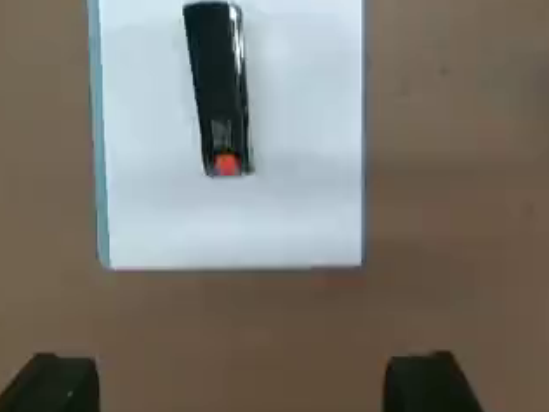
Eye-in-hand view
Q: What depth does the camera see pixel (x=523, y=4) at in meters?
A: 0.527 m
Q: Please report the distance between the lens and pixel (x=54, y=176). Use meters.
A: 0.557 m
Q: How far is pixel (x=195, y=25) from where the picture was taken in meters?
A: 0.475 m
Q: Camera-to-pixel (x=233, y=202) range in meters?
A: 0.559 m
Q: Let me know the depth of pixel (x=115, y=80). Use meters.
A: 0.540 m
